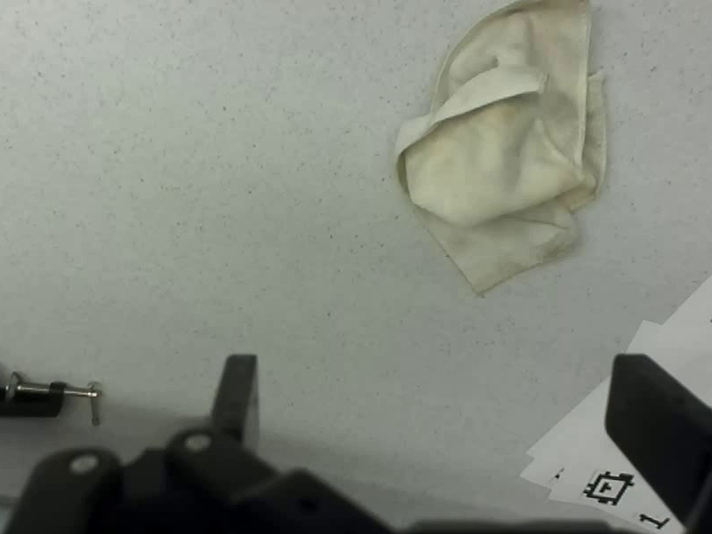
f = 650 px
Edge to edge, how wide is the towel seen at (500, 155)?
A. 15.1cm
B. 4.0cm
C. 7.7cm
A.
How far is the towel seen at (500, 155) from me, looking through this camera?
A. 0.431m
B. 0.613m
A.
